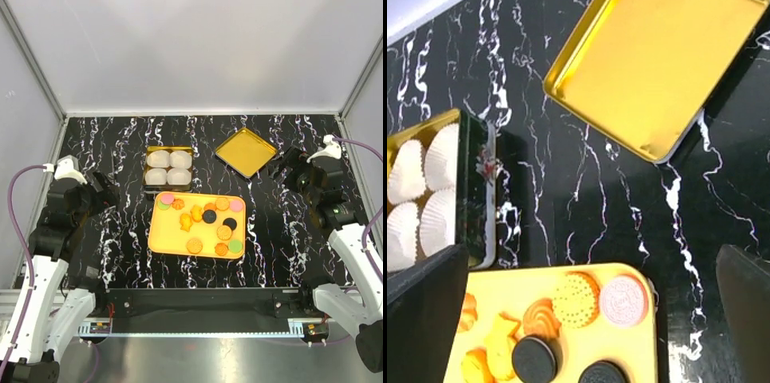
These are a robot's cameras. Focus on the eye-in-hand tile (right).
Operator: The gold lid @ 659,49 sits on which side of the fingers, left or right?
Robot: Right.
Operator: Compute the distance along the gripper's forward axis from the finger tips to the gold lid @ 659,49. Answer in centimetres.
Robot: 29.5 centimeters.
